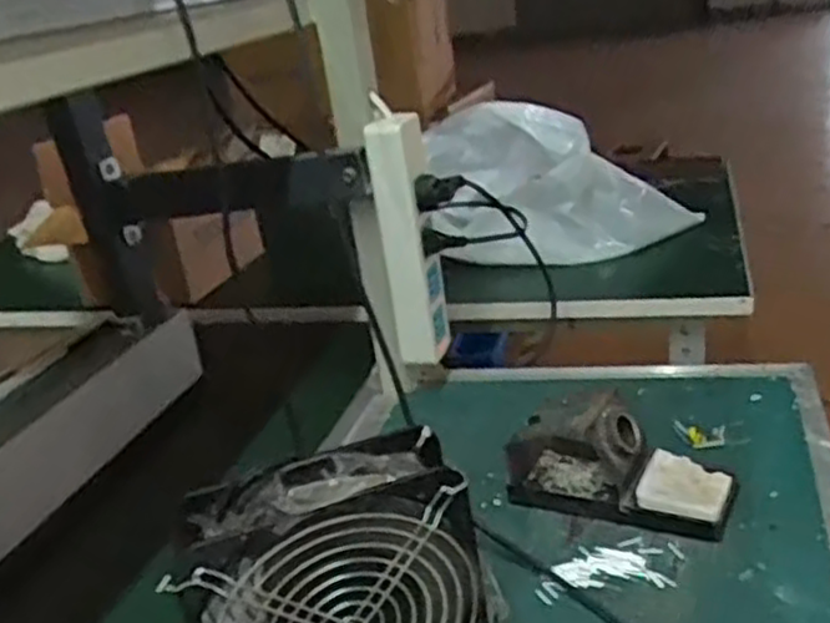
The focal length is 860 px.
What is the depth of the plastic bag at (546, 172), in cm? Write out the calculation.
Edge pixels: (429, 215), (705, 215)
Real size ≈ 35.1 cm
Size in pixels = 705 - 429 = 276 px
Depth = focal length · real size / size in pixels = 860 · 35.1 / 276 = 109.4 cm
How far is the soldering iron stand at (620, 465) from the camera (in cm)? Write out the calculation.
Edge pixels: (505, 444), (738, 488)
Real size ≈ 17.3 cm
Size in pixels = √((738 - 505)² + (488 - 444)²) = 237 px
Depth = focal length · real size / size in pixels = 860 · 17.3 / 237 = 62.8 cm
